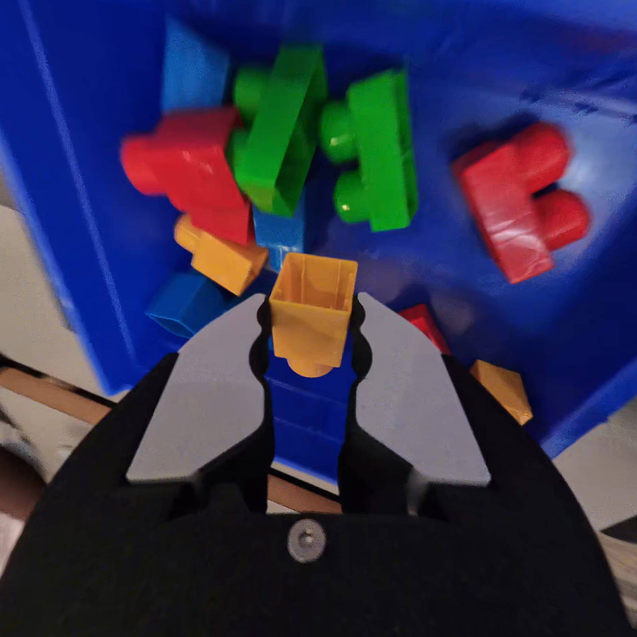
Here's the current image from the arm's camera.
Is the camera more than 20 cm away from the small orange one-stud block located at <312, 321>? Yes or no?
no

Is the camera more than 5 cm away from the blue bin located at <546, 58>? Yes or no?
yes

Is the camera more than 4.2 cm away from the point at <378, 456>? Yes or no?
yes

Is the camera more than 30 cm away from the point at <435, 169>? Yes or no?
no

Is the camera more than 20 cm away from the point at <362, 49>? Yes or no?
no

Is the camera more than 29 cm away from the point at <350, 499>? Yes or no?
no

